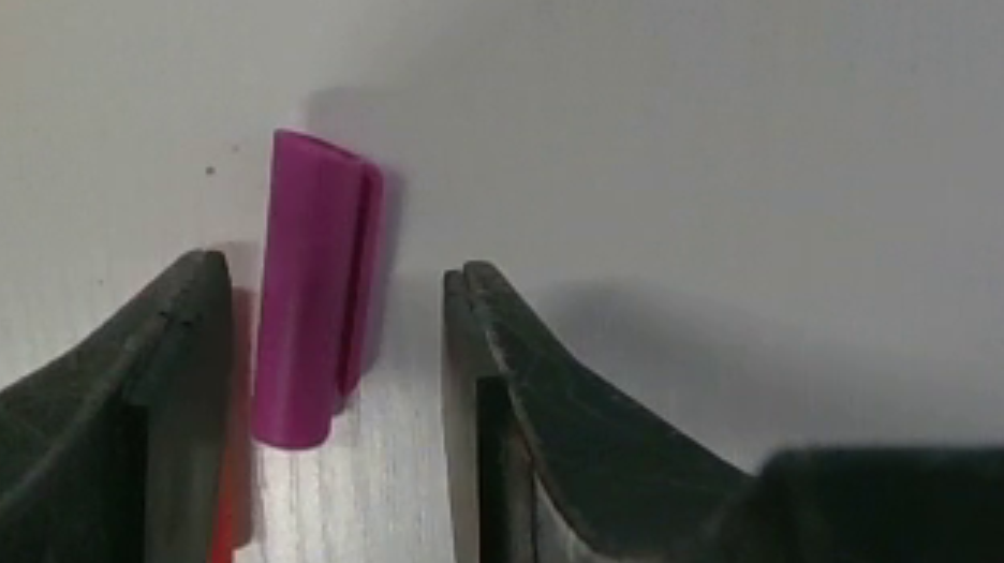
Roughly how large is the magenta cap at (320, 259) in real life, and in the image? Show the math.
Real span ≈ 4.1 cm
Edge pixels: (306, 447), (330, 145)
Apparent span = √((330 − 306)² + (447 − 145)²) = 303 px
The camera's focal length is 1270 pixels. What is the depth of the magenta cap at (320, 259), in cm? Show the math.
Depth = focal length × real span / apparent span = 1270 × 4.1 / 303 = 17.2 cm
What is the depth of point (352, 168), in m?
0.164
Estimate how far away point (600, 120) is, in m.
0.163
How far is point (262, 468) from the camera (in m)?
0.179
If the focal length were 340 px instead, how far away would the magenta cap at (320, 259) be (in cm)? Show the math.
Depth = focal length × real span / apparent span = 340 × 4.1 / 303 = 4.6 cm
